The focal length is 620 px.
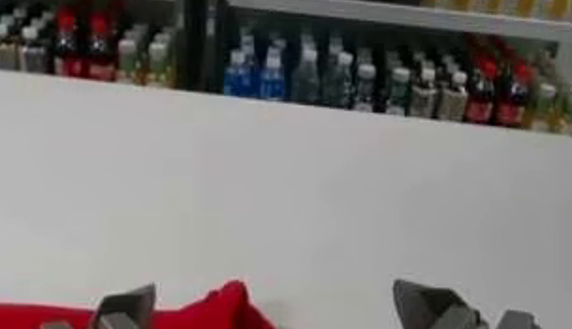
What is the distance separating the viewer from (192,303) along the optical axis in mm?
350

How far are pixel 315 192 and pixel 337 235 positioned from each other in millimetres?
59

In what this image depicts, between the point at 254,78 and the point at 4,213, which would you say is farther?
the point at 254,78

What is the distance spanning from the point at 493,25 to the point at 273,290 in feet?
3.720

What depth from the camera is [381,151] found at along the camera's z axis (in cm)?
55.8

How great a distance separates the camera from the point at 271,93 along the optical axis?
143.3cm

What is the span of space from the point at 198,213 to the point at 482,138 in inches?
12.10

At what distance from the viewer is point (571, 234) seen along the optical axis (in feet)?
1.535

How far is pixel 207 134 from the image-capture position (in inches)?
21.76

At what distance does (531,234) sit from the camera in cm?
46.2

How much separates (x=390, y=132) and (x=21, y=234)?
336mm

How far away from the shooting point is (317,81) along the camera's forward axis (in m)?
1.425

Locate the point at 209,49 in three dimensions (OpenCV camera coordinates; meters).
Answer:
(-0.164, -0.244, 1.341)

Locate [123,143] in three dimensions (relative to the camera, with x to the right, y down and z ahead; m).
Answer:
(-0.137, -0.017, 0.522)

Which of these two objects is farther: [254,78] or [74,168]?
[254,78]

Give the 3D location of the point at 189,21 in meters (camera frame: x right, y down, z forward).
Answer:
(-0.199, -0.291, 1.282)

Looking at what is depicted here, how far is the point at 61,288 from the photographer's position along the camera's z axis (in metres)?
0.358

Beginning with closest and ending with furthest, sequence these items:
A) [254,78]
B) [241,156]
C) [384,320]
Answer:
[384,320], [241,156], [254,78]

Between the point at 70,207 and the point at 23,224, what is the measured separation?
3.5 cm

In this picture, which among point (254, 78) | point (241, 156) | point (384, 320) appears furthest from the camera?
point (254, 78)

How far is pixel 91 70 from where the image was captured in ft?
4.622

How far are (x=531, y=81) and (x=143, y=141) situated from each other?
1153 millimetres
